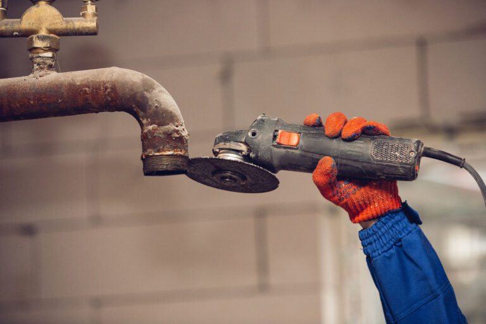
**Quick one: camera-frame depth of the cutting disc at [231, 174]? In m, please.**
Its depth is about 0.997 m.

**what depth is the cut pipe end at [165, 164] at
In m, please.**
Approximately 0.990 m.

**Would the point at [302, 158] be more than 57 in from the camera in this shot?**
no

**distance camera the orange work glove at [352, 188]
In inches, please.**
The depth is 41.0 in.

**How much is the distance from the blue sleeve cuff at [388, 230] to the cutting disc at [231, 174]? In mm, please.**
I get 234 mm.

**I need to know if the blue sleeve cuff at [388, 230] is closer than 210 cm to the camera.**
yes

